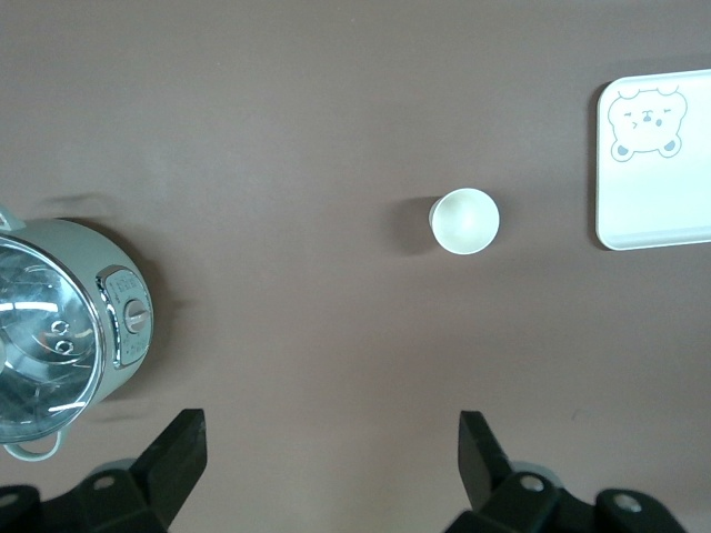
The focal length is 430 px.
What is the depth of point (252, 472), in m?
0.645
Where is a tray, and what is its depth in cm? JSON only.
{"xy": [652, 117], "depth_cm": 55.5}
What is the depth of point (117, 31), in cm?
52.9
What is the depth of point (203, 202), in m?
0.570
